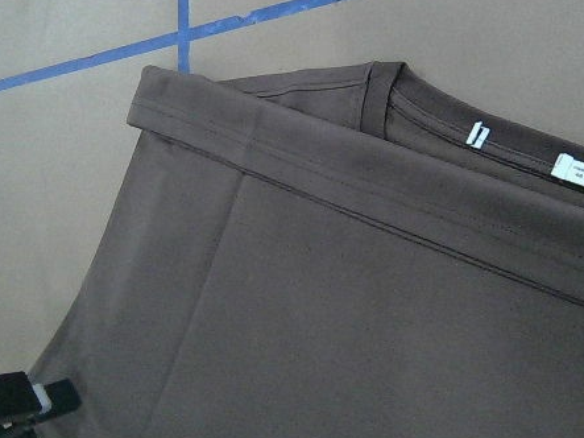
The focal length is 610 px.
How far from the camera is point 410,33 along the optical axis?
0.365 meters

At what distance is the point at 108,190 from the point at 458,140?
0.263 metres

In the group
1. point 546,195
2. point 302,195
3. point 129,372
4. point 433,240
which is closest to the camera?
point 546,195

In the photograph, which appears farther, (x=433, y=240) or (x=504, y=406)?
(x=433, y=240)

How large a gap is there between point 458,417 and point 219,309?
6.48 inches

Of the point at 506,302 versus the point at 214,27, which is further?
the point at 214,27

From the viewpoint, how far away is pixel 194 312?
416mm

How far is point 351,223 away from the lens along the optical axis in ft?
1.211

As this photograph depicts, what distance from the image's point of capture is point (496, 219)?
0.329 metres

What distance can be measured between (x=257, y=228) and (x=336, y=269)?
6.3cm

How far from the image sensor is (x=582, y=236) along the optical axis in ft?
1.008

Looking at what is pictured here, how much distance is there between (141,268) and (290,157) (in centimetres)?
13.7

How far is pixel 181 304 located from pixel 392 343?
15.1 centimetres

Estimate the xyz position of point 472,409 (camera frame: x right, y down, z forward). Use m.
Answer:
(0.097, 0.102, 0.326)

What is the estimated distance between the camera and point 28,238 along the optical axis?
49.9 cm

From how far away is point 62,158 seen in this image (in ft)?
1.614

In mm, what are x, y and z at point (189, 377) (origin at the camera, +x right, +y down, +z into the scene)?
(-67, 104, 412)

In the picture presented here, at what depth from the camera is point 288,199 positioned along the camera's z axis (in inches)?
15.43

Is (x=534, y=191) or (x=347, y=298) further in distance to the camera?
(x=347, y=298)

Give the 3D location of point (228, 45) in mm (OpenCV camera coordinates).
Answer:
(-45, -122, 429)

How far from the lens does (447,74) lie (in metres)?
0.352

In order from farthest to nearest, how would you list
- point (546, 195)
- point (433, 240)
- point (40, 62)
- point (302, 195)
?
point (40, 62) → point (302, 195) → point (433, 240) → point (546, 195)

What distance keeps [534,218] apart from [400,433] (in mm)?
140
